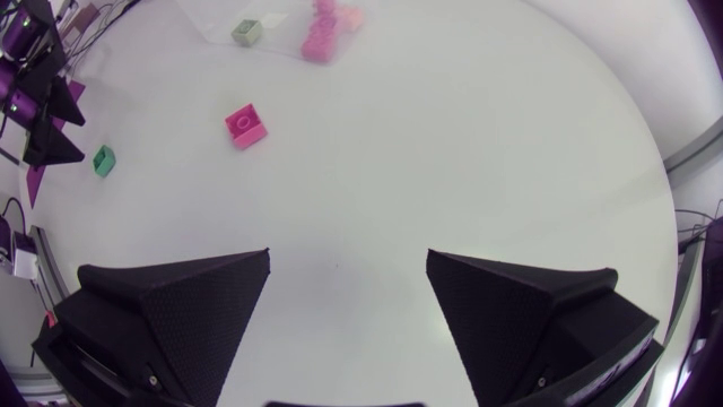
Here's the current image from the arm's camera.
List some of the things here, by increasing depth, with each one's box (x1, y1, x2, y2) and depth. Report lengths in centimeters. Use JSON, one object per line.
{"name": "pink plastic piece", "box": [225, 104, 268, 149], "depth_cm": 22.4}
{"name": "pink plastic piece", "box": [302, 16, 337, 62], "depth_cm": 25.1}
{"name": "pink square block", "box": [302, 37, 336, 62], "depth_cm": 25.3}
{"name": "pink square block", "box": [310, 16, 338, 35], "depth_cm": 26.4}
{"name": "pink plastic piece", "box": [336, 6, 365, 32], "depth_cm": 26.8}
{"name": "green block", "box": [232, 19, 263, 46], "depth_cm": 27.6}
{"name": "clear plastic bag", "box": [176, 0, 368, 61], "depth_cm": 30.0}

